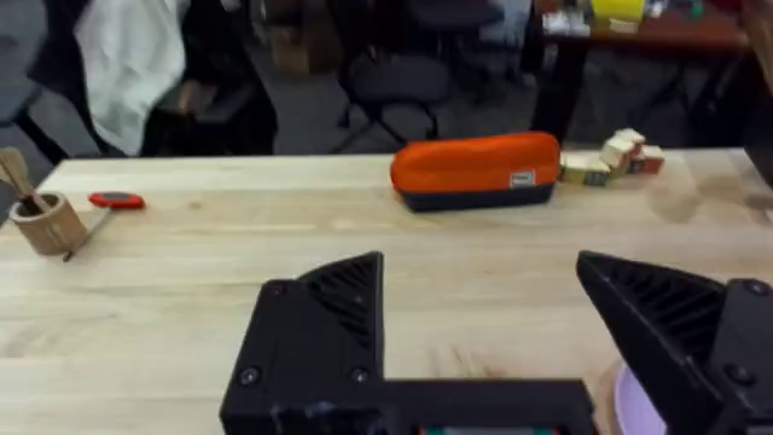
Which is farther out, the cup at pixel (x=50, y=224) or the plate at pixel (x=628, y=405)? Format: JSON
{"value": "cup"}
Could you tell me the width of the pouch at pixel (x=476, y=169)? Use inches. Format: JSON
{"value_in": 3.5}
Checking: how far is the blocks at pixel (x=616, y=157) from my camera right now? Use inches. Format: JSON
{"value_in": 23.7}
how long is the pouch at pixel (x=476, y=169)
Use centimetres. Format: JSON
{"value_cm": 22.6}
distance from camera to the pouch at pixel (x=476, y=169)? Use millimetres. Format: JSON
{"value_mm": 583}
